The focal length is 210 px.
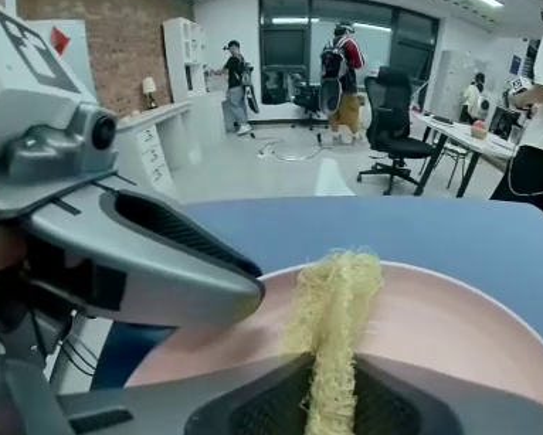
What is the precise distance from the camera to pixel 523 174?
47.1 cm

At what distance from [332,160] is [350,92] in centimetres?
258.6

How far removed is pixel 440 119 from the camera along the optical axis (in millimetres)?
1027

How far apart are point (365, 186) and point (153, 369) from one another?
6.612 ft

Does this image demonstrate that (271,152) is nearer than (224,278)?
No

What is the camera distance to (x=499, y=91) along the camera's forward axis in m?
2.385

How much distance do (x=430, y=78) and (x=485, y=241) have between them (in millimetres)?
4770

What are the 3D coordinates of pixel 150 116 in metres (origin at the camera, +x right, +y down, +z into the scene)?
(-1.109, -0.904, 1.850)

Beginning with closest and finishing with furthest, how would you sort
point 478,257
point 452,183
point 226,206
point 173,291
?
point 173,291, point 478,257, point 226,206, point 452,183

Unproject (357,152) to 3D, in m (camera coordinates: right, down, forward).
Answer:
(1.062, -0.863, 2.541)

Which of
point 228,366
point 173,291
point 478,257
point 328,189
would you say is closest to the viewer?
point 173,291

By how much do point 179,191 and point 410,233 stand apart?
2.235 m

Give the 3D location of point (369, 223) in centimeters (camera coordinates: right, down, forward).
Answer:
(10.2, 0.4, 20.8)

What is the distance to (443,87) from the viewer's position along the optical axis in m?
2.803

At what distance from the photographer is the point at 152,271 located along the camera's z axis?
74 mm

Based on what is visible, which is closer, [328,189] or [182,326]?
[182,326]

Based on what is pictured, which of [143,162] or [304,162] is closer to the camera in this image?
[143,162]

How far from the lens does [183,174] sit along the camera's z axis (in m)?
2.474

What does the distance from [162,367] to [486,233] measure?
326 millimetres

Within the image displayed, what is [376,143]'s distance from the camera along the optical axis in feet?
5.521

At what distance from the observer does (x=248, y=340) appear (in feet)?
0.383

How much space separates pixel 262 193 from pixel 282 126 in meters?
2.318

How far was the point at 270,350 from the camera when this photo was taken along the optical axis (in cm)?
12.0
